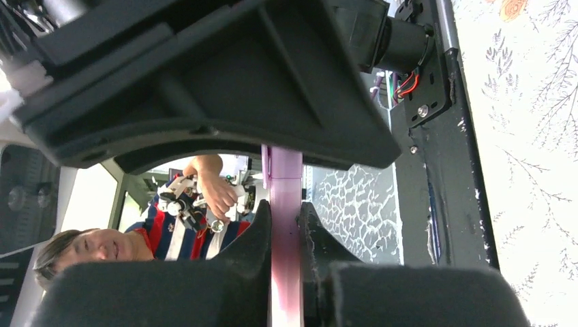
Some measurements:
Find out if pixel [106, 16] is farther than 200 mm from the camera
no
Is pixel [337, 189] in excess of 400 mm from the lens?
yes
Looking at this photo, what's the depth of pixel [417, 159]? Reply in plain English.
Roughly 373 mm from the viewpoint.
